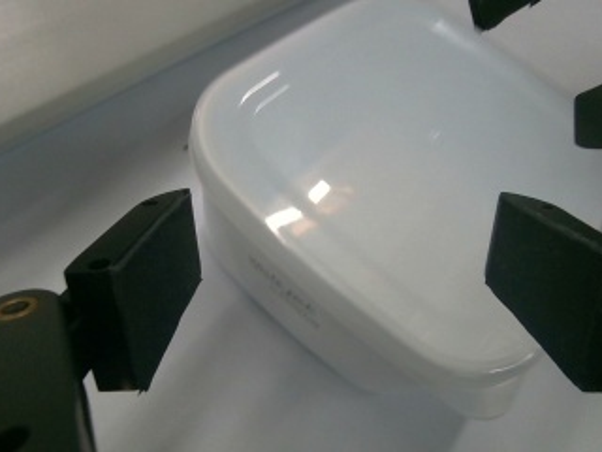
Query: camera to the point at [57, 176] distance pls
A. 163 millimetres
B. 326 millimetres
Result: A. 163 millimetres
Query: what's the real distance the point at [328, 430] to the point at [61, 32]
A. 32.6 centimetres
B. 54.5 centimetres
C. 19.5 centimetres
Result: C. 19.5 centimetres
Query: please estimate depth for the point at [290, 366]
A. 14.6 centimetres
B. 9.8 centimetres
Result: A. 14.6 centimetres
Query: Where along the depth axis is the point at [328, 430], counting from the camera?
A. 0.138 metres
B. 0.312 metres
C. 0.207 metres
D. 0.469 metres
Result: A. 0.138 metres
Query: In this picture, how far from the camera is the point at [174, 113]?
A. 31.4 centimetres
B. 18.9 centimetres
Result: B. 18.9 centimetres
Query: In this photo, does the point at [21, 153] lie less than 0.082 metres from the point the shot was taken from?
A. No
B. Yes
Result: A. No
